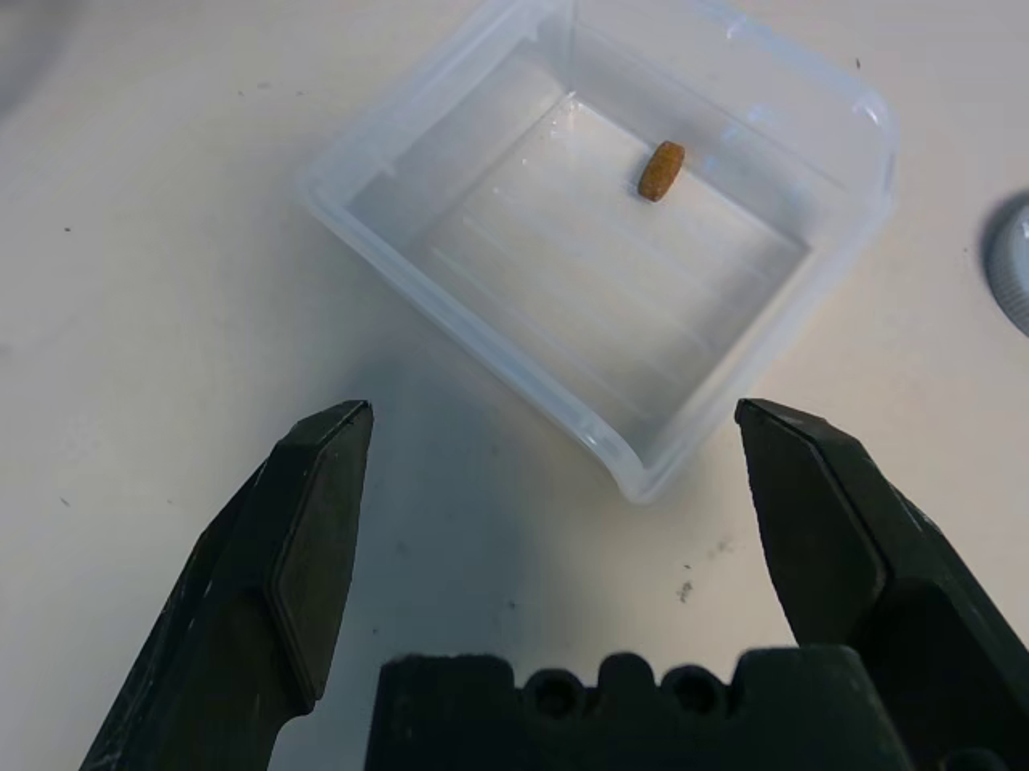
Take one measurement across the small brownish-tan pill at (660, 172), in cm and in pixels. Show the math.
Physical span ~ 1.7 cm
Endpoints: (648, 197), (675, 143)
Span in pixels = sqrt((675 - 648)**2 + (197 - 143)**2) = 60 px
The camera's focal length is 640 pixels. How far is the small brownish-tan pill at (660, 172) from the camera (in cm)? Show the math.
Distance = focal length * physical span / span in pixels = 640 * 1.7 / 60 = 18.1 cm
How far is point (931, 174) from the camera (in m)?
0.192
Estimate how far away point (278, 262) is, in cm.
20.4
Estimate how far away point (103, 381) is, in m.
0.195
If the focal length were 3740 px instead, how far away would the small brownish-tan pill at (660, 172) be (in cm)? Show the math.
Distance = focal length * physical span / span in pixels = 3740 * 1.7 / 60 = 106.0 cm
